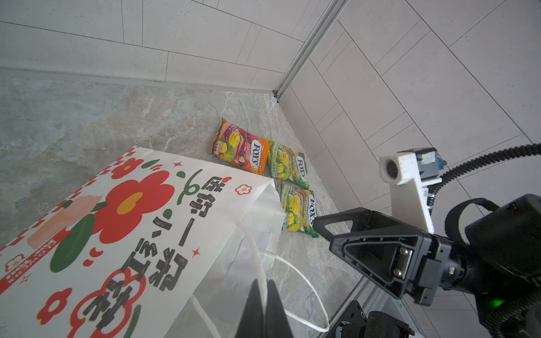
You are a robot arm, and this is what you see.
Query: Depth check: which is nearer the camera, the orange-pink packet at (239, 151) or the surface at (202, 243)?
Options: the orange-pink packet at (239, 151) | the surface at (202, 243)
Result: the surface at (202, 243)
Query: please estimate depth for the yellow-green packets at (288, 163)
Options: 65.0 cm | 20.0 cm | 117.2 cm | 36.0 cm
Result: 65.0 cm
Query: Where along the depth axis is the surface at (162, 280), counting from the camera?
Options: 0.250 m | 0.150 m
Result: 0.150 m
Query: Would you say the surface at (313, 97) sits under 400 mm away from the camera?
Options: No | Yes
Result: No
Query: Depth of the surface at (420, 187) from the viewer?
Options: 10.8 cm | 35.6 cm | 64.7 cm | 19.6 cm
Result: 19.6 cm
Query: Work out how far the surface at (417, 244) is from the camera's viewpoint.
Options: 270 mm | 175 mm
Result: 175 mm
